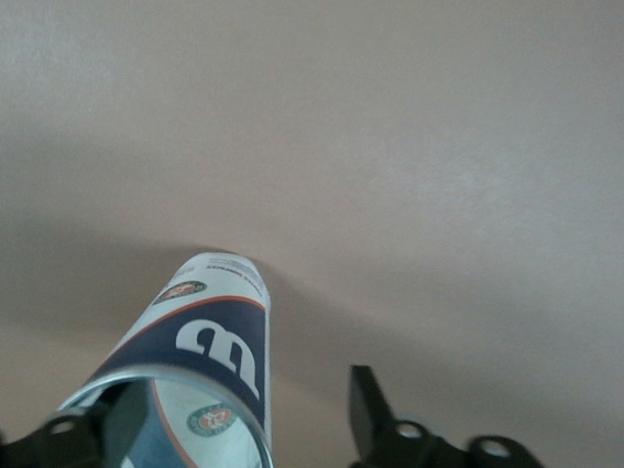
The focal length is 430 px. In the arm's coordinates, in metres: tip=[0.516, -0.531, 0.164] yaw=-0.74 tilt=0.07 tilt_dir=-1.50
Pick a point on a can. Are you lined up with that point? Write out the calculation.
Can: at (197, 345)
Spot straight below the gripper: (248, 396)
Error right in the picture ~ -0.016 m
Error up in the picture ~ 0.029 m
Picture right, in the arm's axes = (cos(yaw), sin(yaw)) = (cos(-0.74), sin(-0.74)) = (0.738, -0.674)
Picture up, in the arm's axes = (-sin(yaw), cos(yaw)) = (0.674, 0.738)
Move = error right * picture right + error up * picture up = -0.016 * (0.738, -0.674) + 0.029 * (0.674, 0.738) = (0.008, 0.032) m
Target = tip + move = (0.516, -0.531) + (0.008, 0.032) = (0.524, -0.499) m
Length of the move = sqrt(0.008**2 + 0.032**2) = 0.033 m
Lined up (within 0.02 m)? 0.033 >= 0.02, so no
